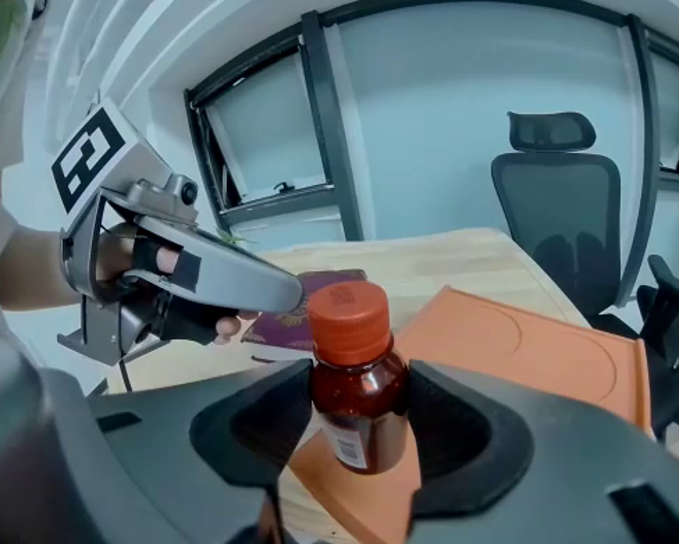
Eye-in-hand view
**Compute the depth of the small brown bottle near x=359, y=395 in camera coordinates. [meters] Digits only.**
0.077

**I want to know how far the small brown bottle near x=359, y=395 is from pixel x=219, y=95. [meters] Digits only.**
1.533

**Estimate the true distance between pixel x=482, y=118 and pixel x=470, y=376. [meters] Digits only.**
1.078

